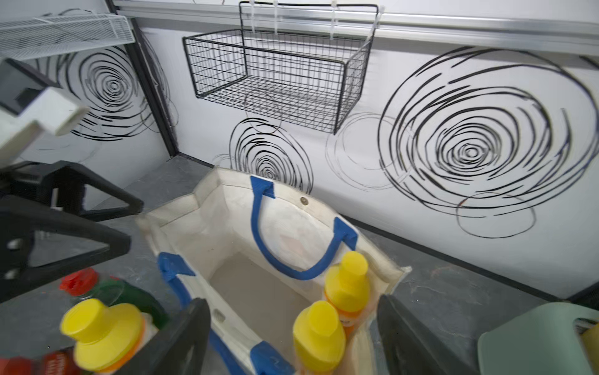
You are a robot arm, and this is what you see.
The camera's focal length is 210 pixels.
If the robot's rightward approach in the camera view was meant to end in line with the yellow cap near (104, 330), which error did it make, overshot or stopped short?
overshot
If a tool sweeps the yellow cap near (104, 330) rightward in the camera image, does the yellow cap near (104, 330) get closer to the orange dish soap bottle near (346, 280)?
yes
